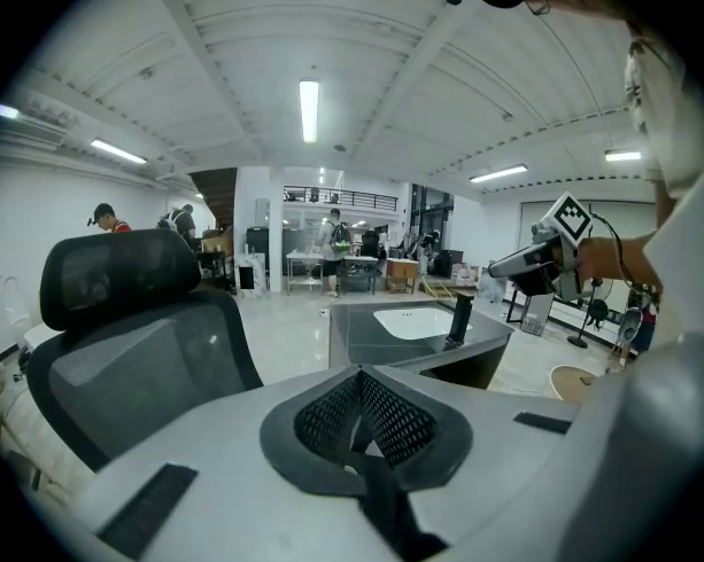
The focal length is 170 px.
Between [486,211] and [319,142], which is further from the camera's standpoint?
[486,211]

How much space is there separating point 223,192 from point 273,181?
1.838 metres

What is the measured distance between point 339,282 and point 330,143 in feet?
9.221

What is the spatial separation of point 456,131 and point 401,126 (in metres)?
0.826

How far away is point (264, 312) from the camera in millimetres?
2492

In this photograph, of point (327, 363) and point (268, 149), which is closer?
point (327, 363)

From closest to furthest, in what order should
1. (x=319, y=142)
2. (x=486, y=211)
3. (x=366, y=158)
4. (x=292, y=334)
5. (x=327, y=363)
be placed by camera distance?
1. (x=327, y=363)
2. (x=292, y=334)
3. (x=319, y=142)
4. (x=366, y=158)
5. (x=486, y=211)

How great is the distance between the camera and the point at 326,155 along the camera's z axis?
312.6 cm

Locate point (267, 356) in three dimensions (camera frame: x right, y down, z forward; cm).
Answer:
(-84.0, 74.3, 154.5)

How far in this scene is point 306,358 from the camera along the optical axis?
1580 millimetres

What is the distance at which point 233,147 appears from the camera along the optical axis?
245.3cm

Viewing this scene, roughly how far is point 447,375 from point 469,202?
5.558 meters

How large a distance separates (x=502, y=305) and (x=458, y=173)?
3.259 m

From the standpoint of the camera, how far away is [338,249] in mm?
3009

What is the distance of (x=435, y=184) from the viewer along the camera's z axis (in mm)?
3692

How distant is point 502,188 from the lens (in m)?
3.332

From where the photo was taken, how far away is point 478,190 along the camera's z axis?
13.061ft

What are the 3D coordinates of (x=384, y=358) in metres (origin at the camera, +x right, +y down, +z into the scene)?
(0.092, 0.224, 0.470)

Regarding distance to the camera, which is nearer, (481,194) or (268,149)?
(268,149)

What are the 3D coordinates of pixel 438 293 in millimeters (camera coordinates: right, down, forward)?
(2157, 305, 4073)

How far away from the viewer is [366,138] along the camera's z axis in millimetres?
2228

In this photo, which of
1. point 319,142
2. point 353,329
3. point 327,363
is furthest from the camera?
point 319,142

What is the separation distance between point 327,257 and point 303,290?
1.013 m
